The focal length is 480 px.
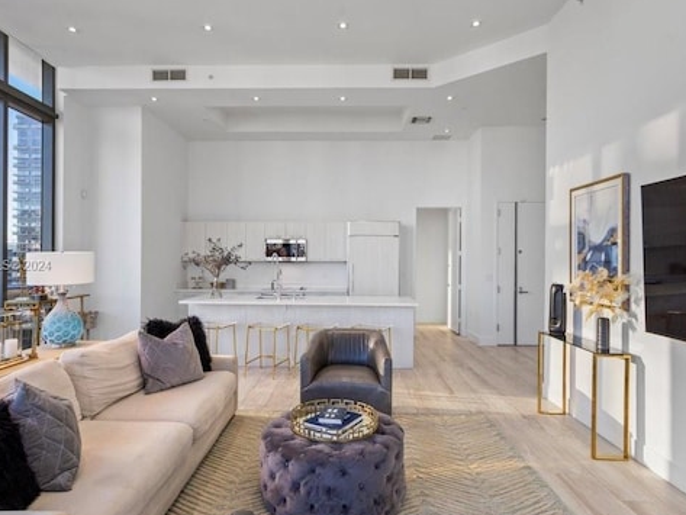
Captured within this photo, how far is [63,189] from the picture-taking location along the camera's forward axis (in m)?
6.61

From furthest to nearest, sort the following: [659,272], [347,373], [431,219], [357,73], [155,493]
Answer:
1. [431,219]
2. [357,73]
3. [347,373]
4. [659,272]
5. [155,493]

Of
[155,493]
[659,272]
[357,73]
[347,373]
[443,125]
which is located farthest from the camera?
[443,125]

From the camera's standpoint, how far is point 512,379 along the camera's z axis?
19.8 feet

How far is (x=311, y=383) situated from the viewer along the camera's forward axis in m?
4.06

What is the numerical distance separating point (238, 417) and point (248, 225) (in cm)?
518

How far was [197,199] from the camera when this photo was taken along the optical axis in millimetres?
9436

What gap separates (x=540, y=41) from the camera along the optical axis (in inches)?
215

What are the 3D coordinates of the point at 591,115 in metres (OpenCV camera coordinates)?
(2.21, -1.26, 4.39)

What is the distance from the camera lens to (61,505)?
1926 mm

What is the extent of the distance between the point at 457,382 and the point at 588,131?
10.2 ft

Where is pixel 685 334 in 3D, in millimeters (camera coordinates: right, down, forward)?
(2061, 465, 2955)

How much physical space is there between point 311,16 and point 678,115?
3.57 meters

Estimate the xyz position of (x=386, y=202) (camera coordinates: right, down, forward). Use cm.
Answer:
(84, -107, 947)

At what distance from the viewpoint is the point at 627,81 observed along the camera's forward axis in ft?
12.6

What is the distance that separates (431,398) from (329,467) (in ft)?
9.10

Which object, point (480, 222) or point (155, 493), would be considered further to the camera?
point (480, 222)

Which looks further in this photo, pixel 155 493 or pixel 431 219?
pixel 431 219

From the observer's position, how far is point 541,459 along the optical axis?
3618 mm

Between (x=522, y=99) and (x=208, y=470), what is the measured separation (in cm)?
632

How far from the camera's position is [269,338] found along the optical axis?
6.63 metres

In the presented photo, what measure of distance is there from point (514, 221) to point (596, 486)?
593 centimetres
